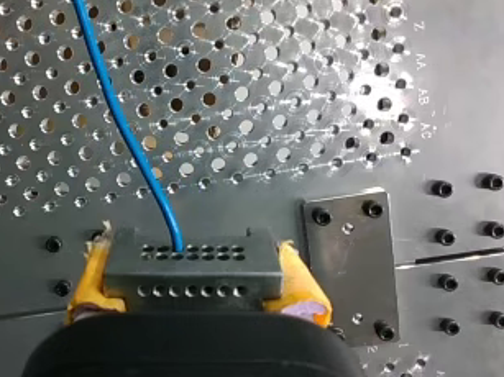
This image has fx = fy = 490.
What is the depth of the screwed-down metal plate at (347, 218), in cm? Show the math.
Real span: about 9.7 cm
Edge pixels: (345, 196), (364, 342)
Apparent span = sqrt((364 - 345)^2 + (342 - 196)^2) = 147 px
Distance = focal length * real span / apparent span = 490 * 9.7 / 147 = 32.3 cm
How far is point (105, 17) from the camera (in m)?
0.288
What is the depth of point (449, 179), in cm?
29.8
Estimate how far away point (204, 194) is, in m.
0.307
